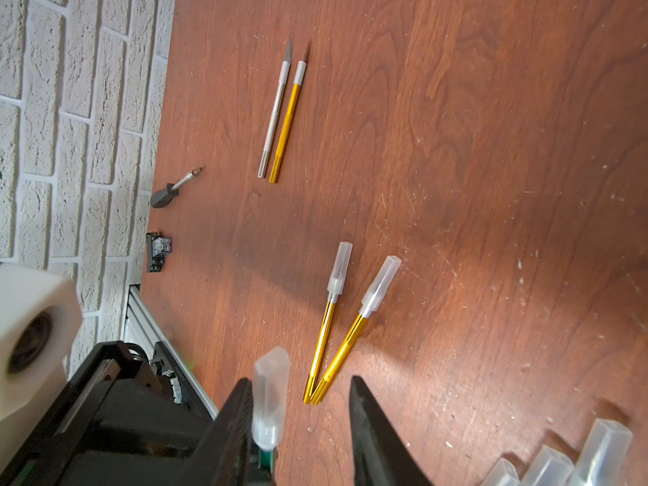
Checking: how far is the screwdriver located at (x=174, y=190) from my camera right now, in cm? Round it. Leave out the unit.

44

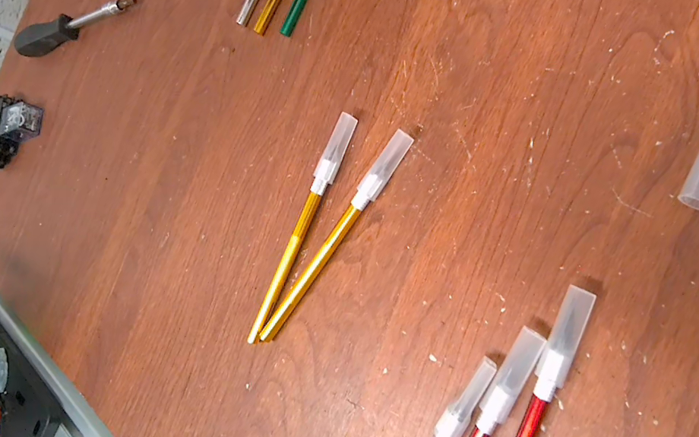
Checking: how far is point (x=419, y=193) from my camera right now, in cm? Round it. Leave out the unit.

28

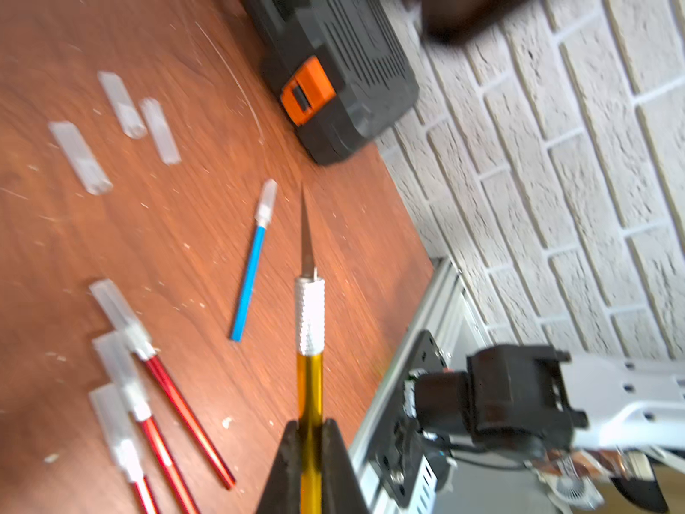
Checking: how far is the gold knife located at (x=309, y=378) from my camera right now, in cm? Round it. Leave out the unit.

8

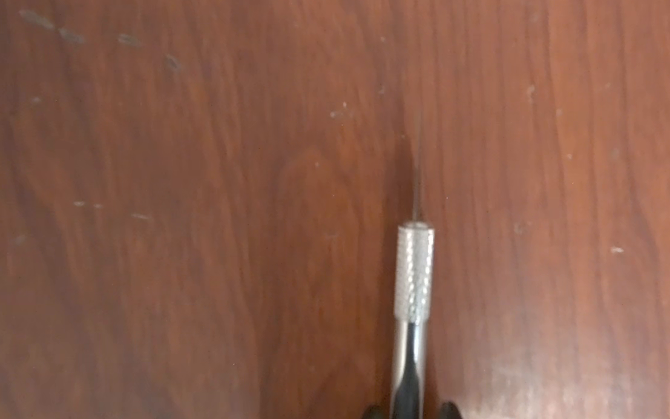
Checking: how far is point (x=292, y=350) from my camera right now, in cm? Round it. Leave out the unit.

10

